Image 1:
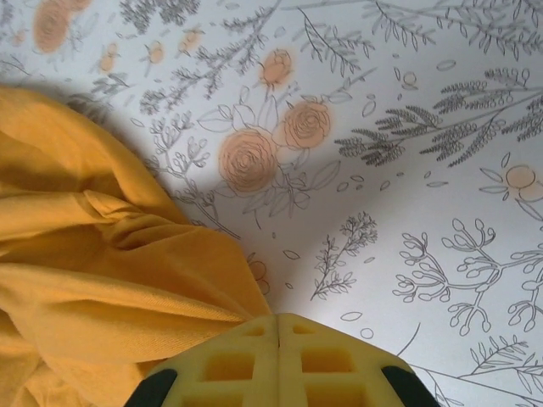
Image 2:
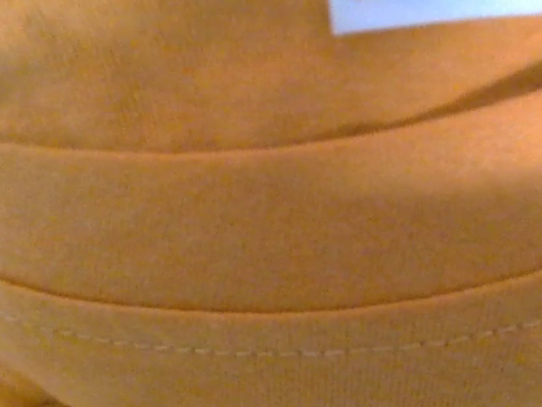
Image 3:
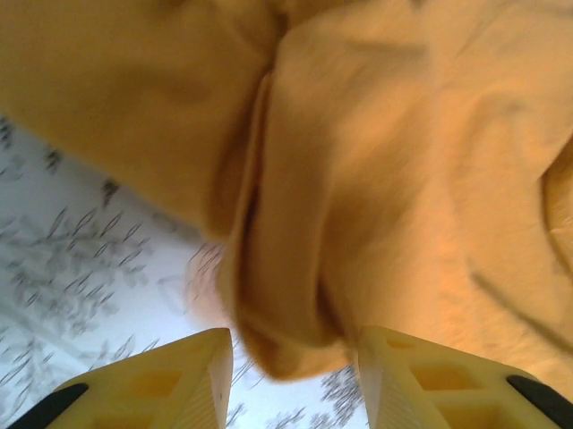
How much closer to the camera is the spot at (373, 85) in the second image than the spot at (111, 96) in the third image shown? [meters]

0.043

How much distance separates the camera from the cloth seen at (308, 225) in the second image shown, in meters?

0.062

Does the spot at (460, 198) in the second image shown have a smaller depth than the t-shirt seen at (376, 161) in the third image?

yes

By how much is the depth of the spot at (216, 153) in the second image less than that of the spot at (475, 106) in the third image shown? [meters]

0.148

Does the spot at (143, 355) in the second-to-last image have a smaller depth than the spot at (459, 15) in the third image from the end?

yes

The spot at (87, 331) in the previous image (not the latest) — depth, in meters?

0.073

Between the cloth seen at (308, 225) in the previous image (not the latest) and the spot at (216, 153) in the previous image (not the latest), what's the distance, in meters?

0.014

